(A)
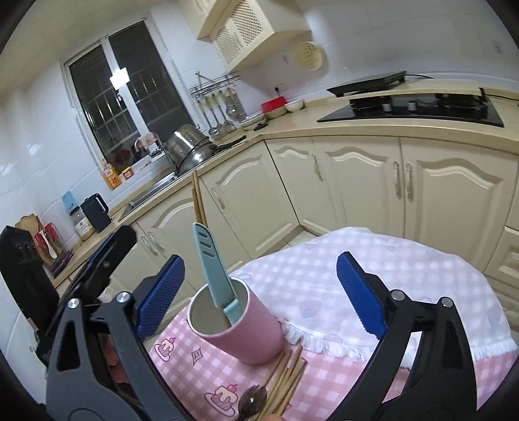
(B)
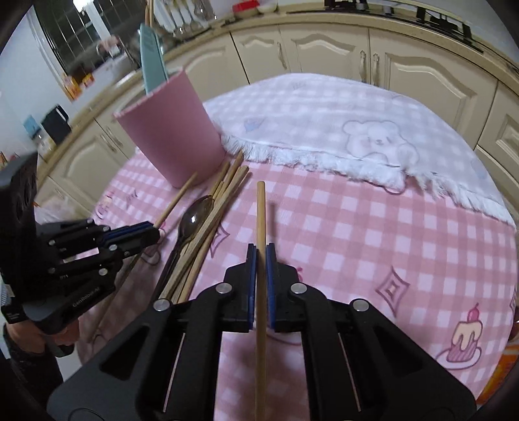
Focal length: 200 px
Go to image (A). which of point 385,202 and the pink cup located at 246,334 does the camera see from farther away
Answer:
point 385,202
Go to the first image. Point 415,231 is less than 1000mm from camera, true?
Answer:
yes
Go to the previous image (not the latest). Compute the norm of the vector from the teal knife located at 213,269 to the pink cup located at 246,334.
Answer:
81mm
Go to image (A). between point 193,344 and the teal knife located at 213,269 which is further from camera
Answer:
point 193,344
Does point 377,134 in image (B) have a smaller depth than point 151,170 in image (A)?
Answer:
yes
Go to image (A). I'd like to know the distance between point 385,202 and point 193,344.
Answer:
748mm
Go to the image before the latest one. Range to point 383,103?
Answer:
585mm
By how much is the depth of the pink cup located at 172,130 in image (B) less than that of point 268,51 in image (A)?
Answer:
1026mm
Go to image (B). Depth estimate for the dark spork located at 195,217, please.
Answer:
173mm
